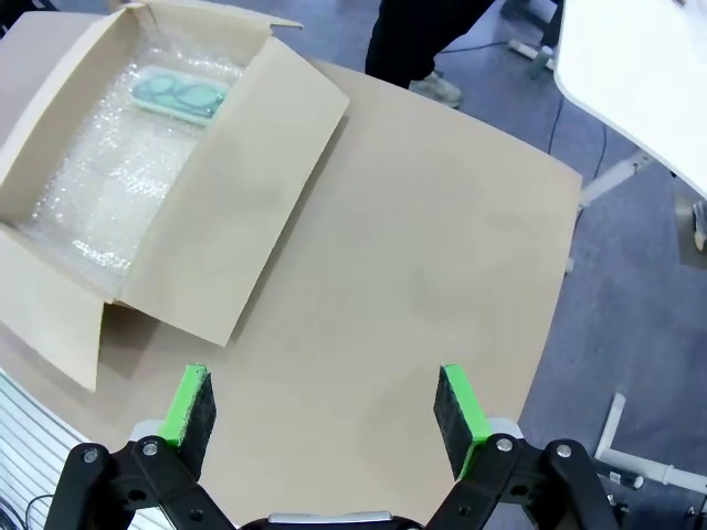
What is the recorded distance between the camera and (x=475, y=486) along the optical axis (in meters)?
0.080

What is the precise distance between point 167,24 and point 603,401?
178.2cm

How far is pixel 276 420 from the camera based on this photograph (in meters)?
0.422

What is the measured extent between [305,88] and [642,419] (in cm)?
179.3

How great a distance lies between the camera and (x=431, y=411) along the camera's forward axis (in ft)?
1.422

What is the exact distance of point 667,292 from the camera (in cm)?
144.9

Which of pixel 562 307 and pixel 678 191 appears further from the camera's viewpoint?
pixel 678 191

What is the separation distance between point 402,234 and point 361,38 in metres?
1.511

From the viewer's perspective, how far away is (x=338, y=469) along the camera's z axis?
0.415 metres

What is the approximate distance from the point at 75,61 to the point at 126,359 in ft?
1.347

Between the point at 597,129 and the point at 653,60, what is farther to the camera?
the point at 597,129

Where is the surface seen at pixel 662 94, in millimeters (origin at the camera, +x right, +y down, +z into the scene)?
(637, -370, 589)

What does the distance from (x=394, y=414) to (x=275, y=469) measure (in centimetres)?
15.1

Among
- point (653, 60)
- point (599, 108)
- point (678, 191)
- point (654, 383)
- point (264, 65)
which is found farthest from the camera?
point (678, 191)

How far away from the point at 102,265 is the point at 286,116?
292mm

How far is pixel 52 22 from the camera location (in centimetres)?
52.7

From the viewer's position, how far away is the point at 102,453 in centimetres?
8.1

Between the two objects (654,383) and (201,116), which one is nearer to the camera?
(201,116)

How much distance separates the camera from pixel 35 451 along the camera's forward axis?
40.4 centimetres

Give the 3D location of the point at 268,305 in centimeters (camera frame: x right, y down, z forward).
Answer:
(-9.7, 3.7, 44.6)

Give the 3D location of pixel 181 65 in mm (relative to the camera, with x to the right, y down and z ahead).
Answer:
(-250, -300, 487)

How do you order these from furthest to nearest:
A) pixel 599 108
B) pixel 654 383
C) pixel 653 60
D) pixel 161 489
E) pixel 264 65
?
pixel 654 383 → pixel 653 60 → pixel 599 108 → pixel 264 65 → pixel 161 489

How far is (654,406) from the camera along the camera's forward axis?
1.340m
